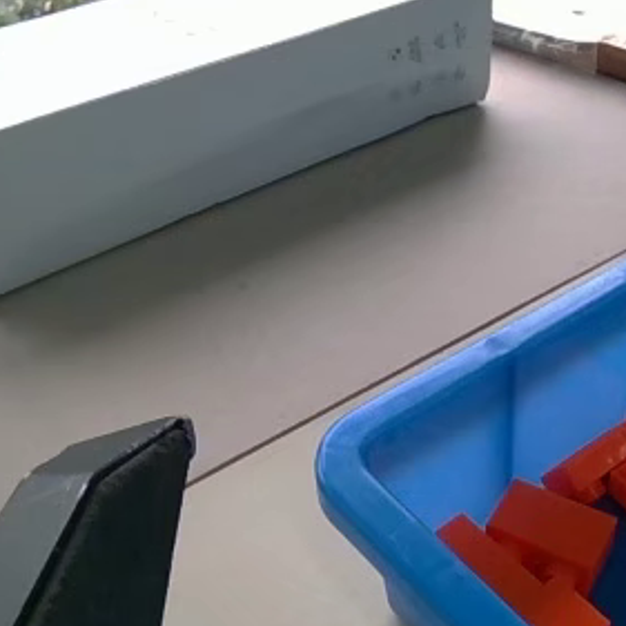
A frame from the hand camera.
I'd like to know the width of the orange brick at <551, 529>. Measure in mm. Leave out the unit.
20
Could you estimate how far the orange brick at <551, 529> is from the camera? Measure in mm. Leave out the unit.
221
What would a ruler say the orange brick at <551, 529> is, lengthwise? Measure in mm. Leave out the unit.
29
